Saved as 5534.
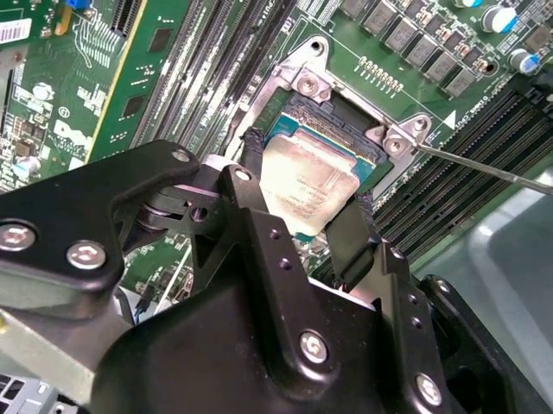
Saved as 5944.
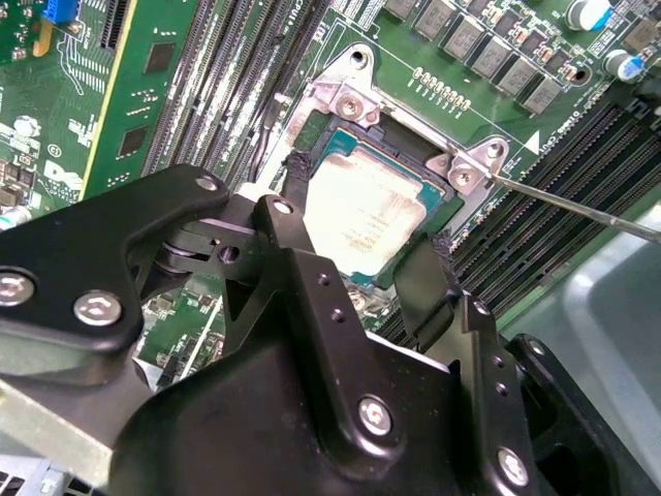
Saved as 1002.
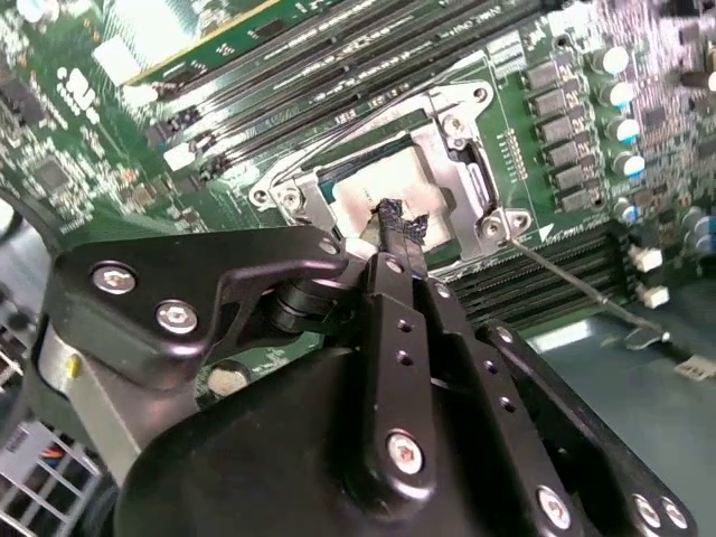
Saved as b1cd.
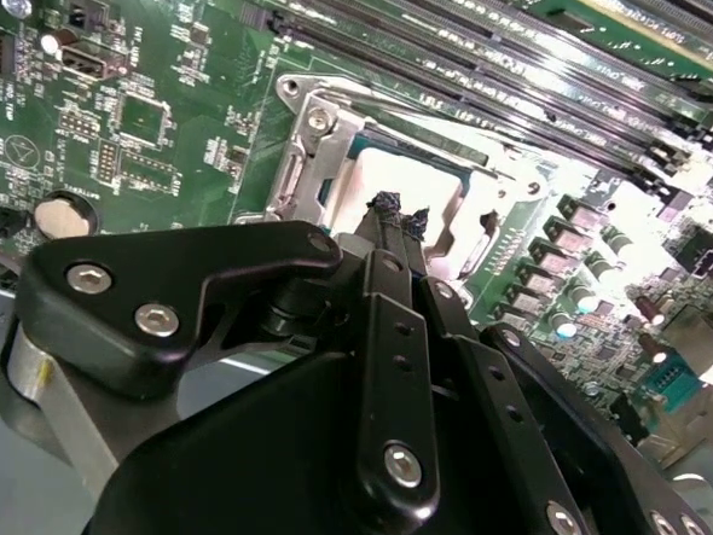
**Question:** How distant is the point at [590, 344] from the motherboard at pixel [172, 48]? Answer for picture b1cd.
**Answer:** 20.6 centimeters.

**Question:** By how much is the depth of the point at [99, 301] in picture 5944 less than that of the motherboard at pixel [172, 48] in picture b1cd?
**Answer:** 9.2 centimeters.

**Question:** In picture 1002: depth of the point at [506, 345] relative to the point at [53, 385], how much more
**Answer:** 3.8 centimeters.

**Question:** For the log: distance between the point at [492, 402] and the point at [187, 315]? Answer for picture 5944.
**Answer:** 15.8 centimeters.

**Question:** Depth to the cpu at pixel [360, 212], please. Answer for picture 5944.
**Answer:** 15.1 centimeters.

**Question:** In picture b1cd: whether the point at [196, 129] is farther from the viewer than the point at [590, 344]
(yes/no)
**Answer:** No.

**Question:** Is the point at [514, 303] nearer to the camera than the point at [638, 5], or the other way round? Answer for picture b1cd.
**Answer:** The point at [638, 5].

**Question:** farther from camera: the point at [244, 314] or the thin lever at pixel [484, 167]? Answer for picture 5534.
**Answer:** The thin lever at pixel [484, 167].

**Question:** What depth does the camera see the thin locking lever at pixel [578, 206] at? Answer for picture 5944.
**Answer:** 10.5 centimeters.

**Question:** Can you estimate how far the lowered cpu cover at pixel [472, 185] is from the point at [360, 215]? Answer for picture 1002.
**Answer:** 4.5 centimeters.

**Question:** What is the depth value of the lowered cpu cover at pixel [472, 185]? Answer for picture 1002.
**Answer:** 16.4 centimeters.

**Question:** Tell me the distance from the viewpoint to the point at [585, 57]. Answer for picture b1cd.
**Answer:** 15.0 centimeters.

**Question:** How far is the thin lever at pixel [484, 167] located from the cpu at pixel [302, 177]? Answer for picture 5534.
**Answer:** 6.6 centimeters.

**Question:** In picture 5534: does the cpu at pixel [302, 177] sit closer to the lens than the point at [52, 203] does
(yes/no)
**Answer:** No.

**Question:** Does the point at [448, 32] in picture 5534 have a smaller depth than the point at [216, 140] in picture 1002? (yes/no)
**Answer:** Yes.

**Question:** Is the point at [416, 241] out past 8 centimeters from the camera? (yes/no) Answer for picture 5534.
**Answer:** Yes.

